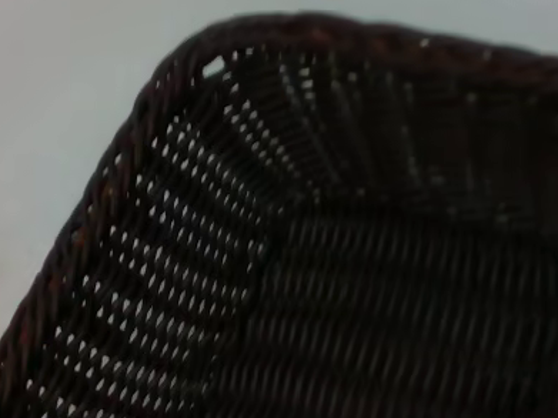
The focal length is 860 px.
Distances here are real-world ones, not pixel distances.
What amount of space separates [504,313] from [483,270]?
22mm

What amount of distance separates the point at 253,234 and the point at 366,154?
0.07 m

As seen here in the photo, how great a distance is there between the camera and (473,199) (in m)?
0.37

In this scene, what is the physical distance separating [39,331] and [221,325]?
8.8cm

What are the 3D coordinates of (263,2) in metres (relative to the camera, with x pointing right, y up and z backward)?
(-0.008, 0.110, -0.465)

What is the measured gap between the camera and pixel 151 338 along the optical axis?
0.38 metres

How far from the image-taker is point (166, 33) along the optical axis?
48.4cm

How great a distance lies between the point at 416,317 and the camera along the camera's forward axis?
374 mm

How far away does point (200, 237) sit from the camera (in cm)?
39.3

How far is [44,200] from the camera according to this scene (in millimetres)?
468

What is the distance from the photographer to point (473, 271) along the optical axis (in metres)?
0.37

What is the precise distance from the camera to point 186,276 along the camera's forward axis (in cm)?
39.1

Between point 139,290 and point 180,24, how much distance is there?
6.83 inches

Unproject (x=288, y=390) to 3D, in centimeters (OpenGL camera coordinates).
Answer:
(0.4, -8.0, -38.3)

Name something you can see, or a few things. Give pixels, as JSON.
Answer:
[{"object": "basket", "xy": [428, 50]}]
